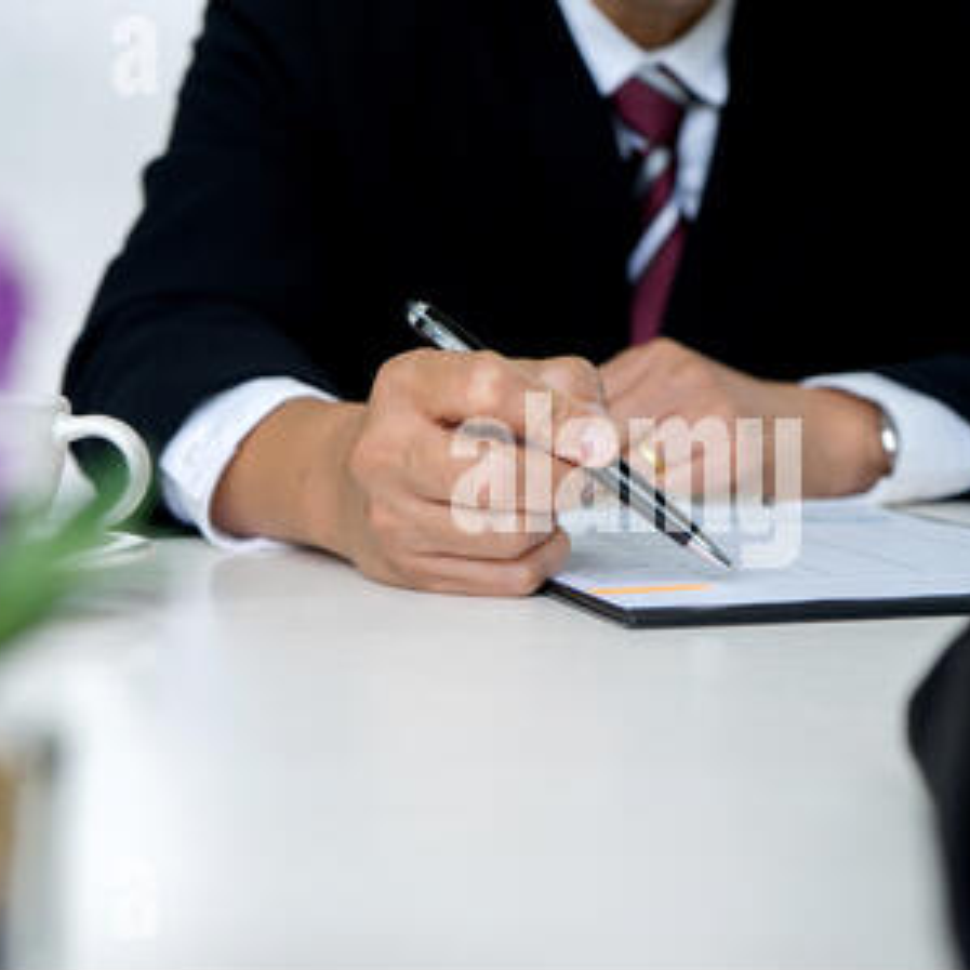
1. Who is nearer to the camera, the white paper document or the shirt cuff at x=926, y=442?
the white paper document
